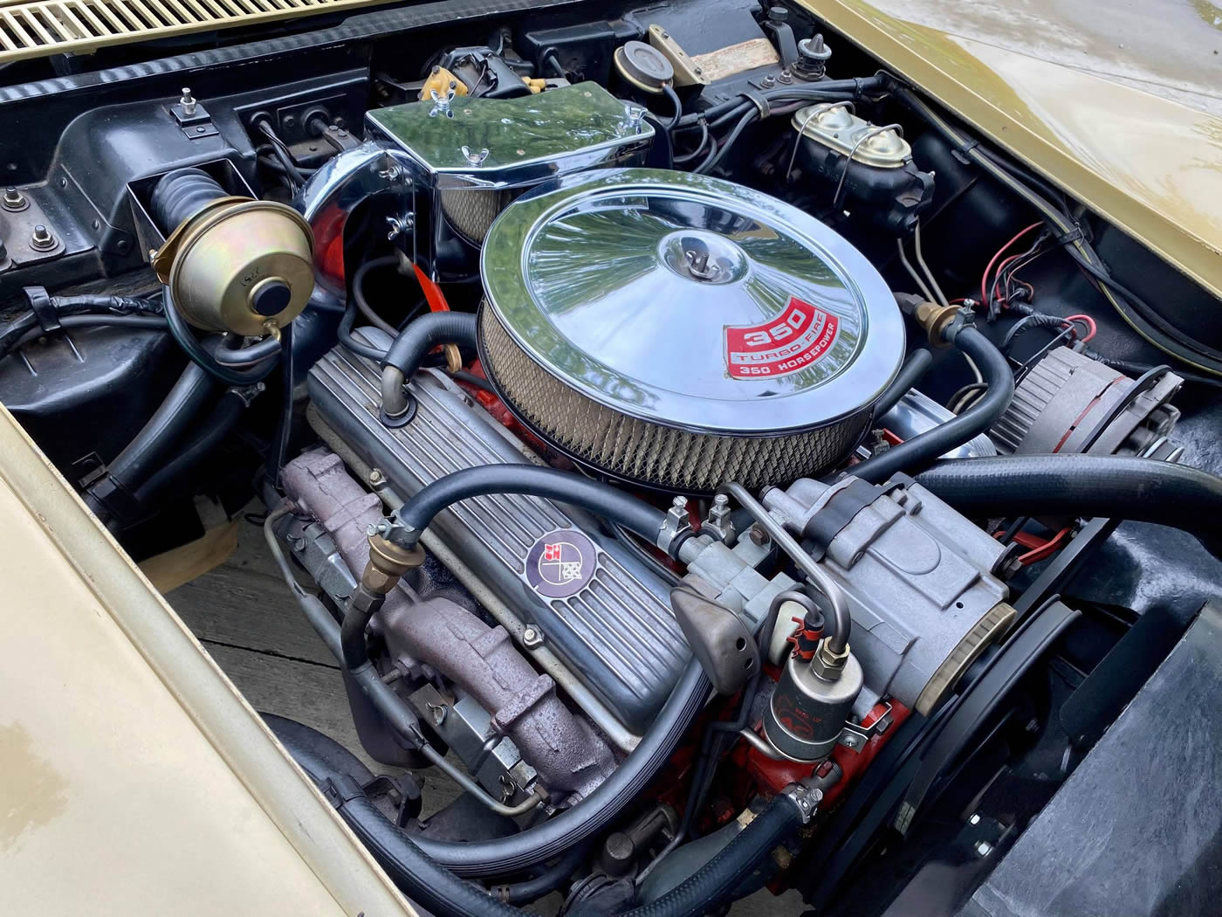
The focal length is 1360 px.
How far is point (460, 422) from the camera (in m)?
1.197
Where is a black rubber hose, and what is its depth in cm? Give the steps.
Location: (593, 803)
Edges: (461, 874), (710, 688)
Span in pixels = √((710 - 461)² + (874 - 688)²) = 311 px
Actual span ≈ 23.0 cm
Distance from the camera = focal length × actual span / span in pixels = 1360 × 23.0 / 311 = 100.6 cm
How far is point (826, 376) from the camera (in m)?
1.065
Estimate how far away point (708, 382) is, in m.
1.036
